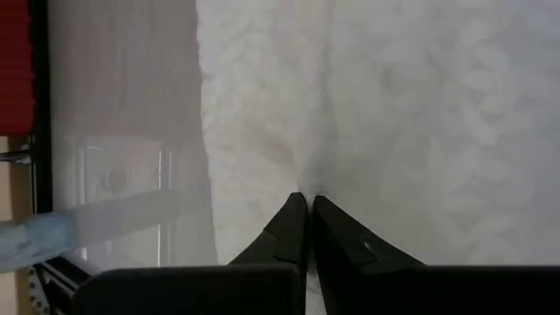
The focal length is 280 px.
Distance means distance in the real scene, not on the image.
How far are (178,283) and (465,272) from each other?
0.118ft

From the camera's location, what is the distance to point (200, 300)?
0.037 meters

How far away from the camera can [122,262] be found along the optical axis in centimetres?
30.2

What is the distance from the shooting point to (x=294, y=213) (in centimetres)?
8.7

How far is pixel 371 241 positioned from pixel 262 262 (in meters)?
0.027

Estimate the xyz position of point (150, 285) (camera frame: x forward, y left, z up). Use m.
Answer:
(0.036, 0.017, -0.016)

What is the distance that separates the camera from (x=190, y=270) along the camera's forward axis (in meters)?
0.036

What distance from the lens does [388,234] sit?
0.476ft

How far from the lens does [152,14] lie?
0.249 metres

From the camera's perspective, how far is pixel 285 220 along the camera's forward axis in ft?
0.268

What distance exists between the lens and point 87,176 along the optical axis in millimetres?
330

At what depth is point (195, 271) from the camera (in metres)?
0.036

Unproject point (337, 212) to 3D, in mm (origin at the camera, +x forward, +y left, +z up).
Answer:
(89, -17, -16)

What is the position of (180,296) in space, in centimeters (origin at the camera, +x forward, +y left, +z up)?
(3.6, 1.3, -1.8)
